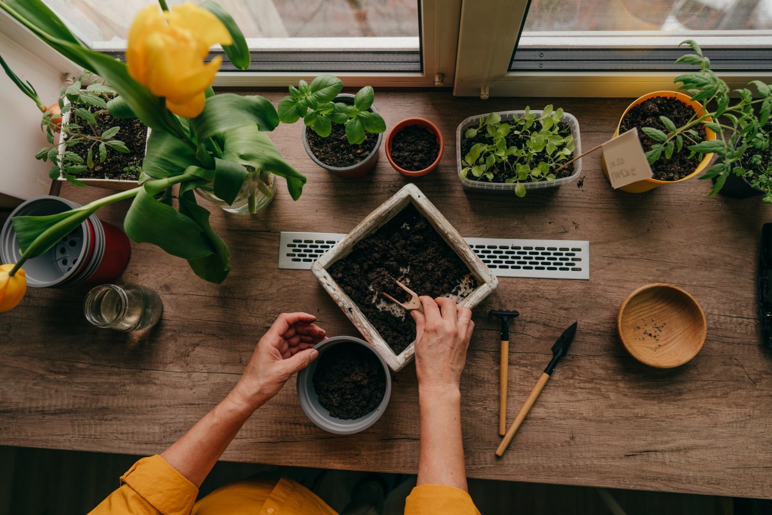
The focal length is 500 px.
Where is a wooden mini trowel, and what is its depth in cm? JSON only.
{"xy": [539, 385], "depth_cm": 66.1}
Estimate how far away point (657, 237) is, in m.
0.697
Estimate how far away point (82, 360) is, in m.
0.718
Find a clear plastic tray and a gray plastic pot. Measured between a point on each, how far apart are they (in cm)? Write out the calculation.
Clear plastic tray: at (511, 185), depth ≈ 65.3 cm
Gray plastic pot: at (323, 412), depth ≈ 63.1 cm
Difference across the image ≈ 37.8 cm
Depth difference = 65.3 - 63.1 = 2.2 cm
Straight-line distance = √(difference across the image² + depth difference²) = √(37.8² + 2.2²) = 37.9 cm
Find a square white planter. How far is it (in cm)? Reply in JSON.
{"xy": [373, 227], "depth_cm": 66.4}
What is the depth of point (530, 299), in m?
0.690
